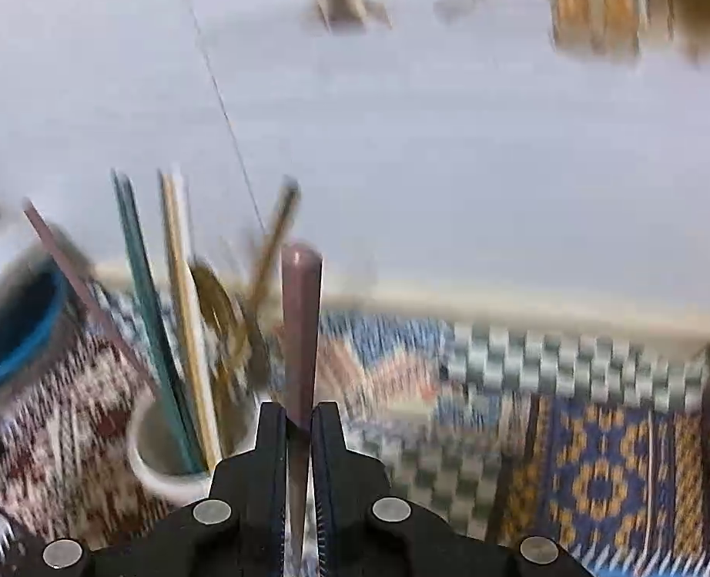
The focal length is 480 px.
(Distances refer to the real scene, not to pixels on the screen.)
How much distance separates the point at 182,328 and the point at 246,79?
0.163 meters

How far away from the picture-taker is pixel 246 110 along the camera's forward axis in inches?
11.72

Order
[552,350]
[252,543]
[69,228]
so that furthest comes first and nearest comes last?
[69,228] > [552,350] > [252,543]

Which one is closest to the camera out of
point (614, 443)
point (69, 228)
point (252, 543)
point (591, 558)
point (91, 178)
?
point (252, 543)

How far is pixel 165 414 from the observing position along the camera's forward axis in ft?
0.872

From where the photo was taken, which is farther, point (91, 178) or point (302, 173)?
point (91, 178)

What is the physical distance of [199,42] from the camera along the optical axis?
0.267m

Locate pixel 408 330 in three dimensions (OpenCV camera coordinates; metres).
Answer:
(0.042, 0.033, 0.370)

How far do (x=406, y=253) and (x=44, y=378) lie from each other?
37.9cm

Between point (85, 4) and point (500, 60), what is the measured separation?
28.1 cm

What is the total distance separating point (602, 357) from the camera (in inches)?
12.89

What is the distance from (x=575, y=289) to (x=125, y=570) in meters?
0.334

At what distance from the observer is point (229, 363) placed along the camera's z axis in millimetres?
257

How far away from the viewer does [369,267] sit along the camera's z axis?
0.368 m

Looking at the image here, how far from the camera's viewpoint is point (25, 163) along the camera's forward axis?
1.261ft

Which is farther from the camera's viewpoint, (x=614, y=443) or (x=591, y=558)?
(x=614, y=443)

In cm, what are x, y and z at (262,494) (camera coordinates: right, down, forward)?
(-1.7, 3.9, 8.3)

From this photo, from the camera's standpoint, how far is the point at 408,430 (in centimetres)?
32.8

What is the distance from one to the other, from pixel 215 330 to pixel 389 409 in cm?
14.8

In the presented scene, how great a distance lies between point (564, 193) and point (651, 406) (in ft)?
0.576

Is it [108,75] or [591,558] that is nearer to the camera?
[591,558]

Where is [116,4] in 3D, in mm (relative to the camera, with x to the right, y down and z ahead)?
(-156, -199, 254)

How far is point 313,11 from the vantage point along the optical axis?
239 millimetres
